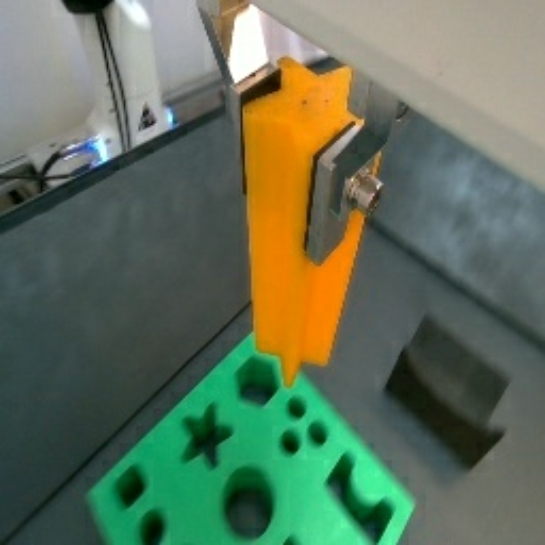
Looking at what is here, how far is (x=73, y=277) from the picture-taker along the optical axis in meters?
0.381

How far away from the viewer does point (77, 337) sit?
0.381 metres

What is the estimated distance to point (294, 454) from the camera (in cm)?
38.5

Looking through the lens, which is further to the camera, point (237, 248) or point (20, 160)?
point (20, 160)

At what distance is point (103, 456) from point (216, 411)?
140 millimetres

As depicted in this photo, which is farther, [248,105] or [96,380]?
[96,380]

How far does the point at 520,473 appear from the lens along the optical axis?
405 millimetres

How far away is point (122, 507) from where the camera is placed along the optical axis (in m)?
0.319

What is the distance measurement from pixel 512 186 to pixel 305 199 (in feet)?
1.858

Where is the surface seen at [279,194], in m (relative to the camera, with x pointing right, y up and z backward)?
(0.006, 0.026, -0.144)

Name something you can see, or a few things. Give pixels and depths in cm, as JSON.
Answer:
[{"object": "green board", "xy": [192, 503], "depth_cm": 32.3}]

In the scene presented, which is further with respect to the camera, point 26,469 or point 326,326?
point 26,469

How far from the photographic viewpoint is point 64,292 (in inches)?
14.77

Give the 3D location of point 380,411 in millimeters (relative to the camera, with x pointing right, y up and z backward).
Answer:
(151, -136, -439)

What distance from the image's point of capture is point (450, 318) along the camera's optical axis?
53.3 cm

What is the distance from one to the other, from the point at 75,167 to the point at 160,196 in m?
0.268

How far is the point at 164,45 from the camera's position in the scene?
0.926m

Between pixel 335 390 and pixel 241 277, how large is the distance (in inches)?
7.24
